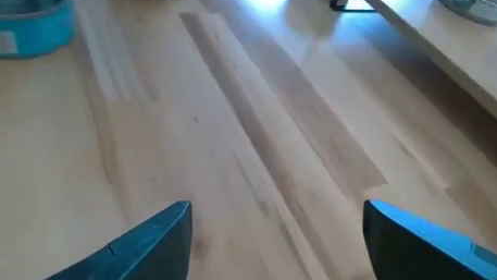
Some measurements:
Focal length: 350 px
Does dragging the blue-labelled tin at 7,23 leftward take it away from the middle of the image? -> Yes
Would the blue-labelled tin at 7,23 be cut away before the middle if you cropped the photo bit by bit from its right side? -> No
